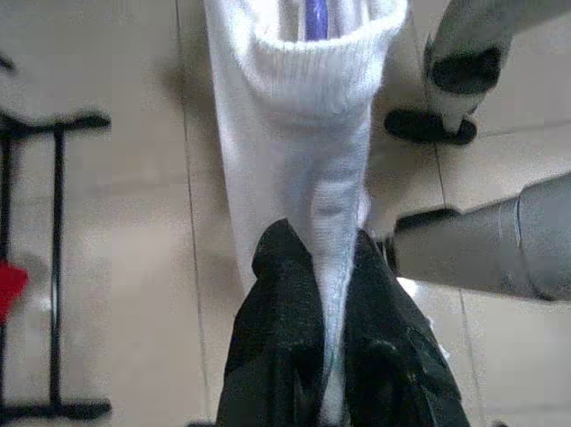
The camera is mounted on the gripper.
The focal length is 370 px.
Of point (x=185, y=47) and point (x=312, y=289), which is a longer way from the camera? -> point (x=185, y=47)
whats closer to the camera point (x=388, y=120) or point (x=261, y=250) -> point (x=261, y=250)
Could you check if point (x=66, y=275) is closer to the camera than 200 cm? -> Yes
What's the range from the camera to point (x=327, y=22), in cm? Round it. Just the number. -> 7
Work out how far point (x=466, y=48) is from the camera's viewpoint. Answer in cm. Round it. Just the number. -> 42
